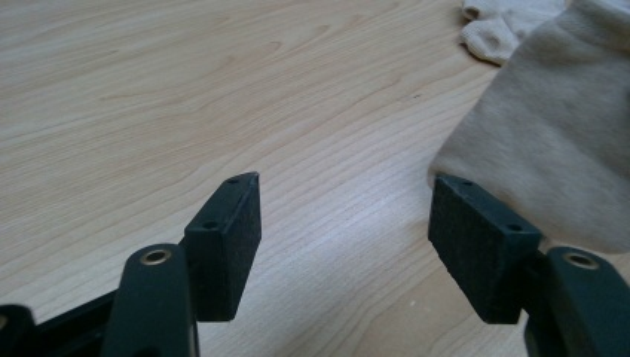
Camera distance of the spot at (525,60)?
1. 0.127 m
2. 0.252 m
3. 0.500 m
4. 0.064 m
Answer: 1
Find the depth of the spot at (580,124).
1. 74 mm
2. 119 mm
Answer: 2
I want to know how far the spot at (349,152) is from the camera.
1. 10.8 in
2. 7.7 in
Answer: 2
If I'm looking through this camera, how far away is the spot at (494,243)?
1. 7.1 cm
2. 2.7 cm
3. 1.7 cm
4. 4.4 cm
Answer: 1
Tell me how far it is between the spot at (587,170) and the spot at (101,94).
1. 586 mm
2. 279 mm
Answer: 2
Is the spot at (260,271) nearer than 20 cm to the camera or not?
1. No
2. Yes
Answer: 2
